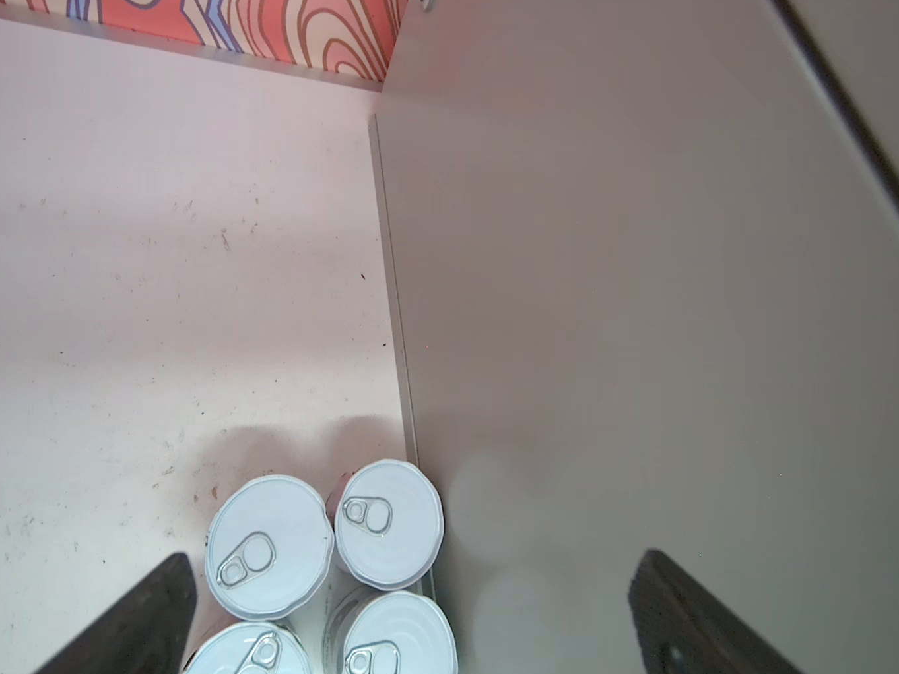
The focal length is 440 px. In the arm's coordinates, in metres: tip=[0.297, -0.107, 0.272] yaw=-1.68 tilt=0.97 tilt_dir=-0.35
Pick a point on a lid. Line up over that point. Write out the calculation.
Lid: pixel (268, 551)
Spot straight below the gripper: (296, 572)
Gap right in the picture ~ -0.018 m
Gap up in the picture ~ 0.010 m
Picture right, in the arm's axes = (cos(yaw), sin(yaw)) = (cos(-1.68), sin(-1.68)) = (-0.109, -0.994)
Picture up, in the arm's axes = (-sin(yaw), cos(yaw)) = (0.994, -0.109)
Move = gap right * picture right + gap up * picture up = -0.018 * (-0.109, -0.994) + 0.010 * (0.994, -0.109) = (0.012, 0.017) m
Goal = tip + move = (0.297, -0.107) + (0.012, 0.017) = (0.309, -0.090) m
Length of the move = sqrt(0.012**2 + 0.017**2) = 0.021 m
Lined up to begin with (within 0.02 m)? 0.021 >= 0.02, so no
